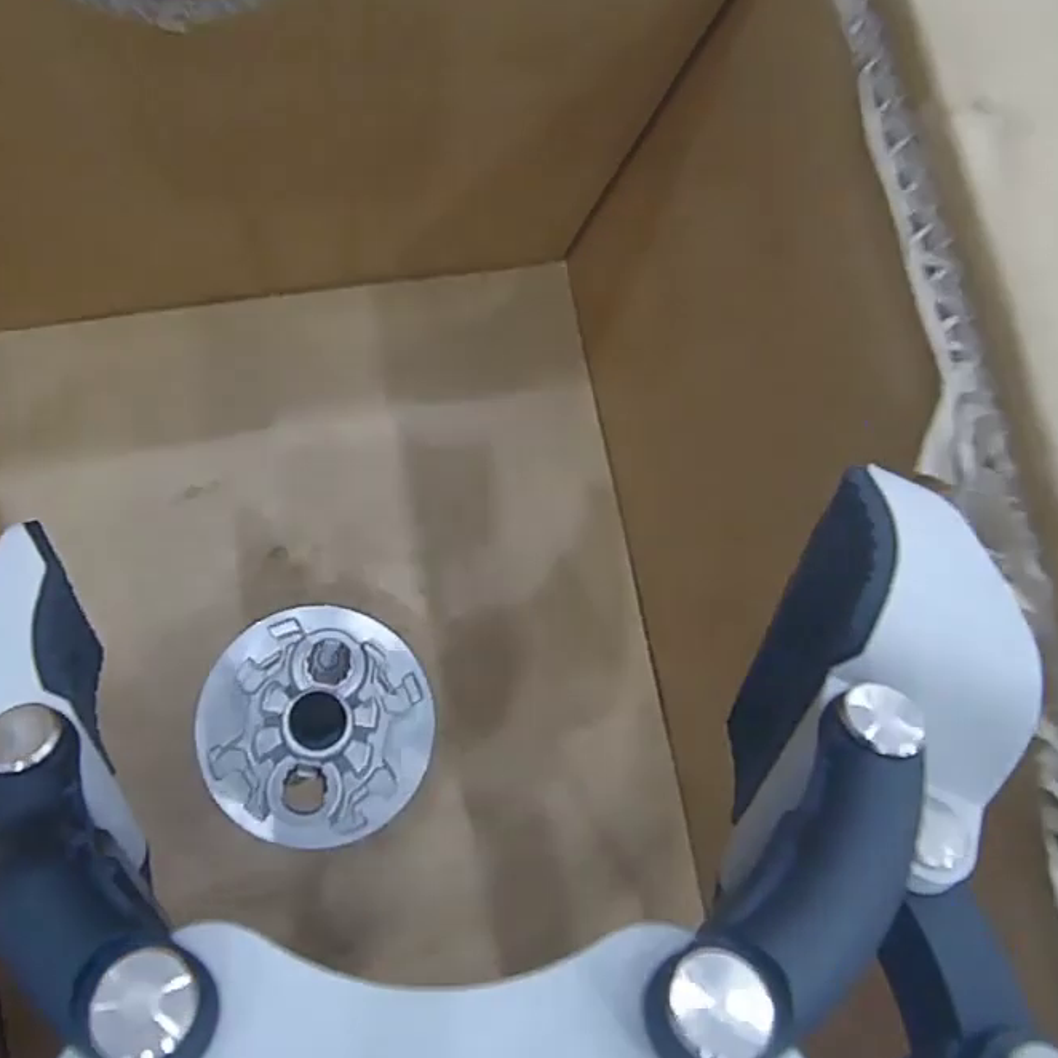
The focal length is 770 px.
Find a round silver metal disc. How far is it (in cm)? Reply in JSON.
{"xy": [317, 711], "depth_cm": 23.7}
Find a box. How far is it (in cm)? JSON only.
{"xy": [274, 103], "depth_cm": 16.7}
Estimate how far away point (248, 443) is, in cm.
25.0
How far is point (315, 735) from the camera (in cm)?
23.6
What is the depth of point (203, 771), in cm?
23.1
